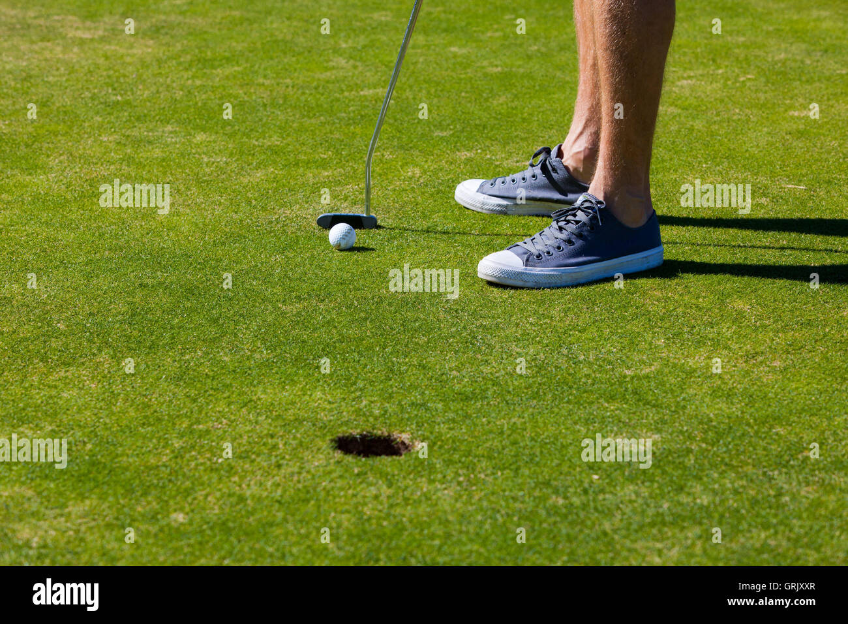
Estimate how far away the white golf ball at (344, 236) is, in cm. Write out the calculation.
Edge pixels: (328, 236), (356, 236)
True size ≈ 9.9 cm
Apparent size = 356 - 328 = 28 px
Focal length ≈ 900 px
Distance from the camera = focal length · true size / apparent size = 900 · 9.9 / 28 = 318.2 cm
